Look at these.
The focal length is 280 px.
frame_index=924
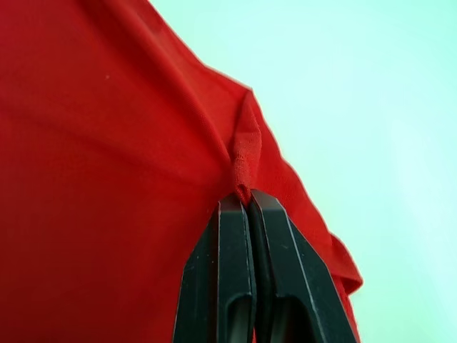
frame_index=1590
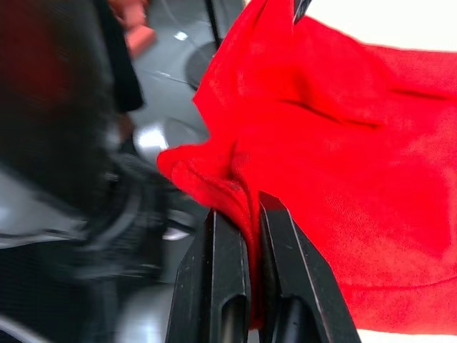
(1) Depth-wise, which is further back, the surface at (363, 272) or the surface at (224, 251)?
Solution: The surface at (363, 272).
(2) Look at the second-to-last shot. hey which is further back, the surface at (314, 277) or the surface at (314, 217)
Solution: Probably the surface at (314, 217).
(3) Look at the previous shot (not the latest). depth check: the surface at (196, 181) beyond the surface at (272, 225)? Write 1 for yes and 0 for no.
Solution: 1
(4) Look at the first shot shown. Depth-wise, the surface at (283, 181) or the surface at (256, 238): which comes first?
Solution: The surface at (256, 238) is closer to the camera.
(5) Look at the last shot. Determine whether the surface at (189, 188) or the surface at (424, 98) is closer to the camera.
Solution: The surface at (189, 188) is in front.
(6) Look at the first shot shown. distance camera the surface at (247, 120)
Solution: About 14.3cm from the camera.
